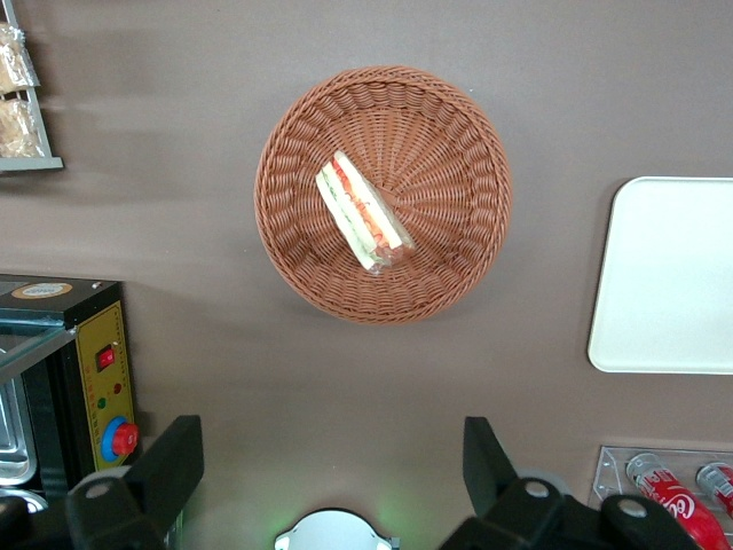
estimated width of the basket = 11.4in
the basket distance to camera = 20.6in
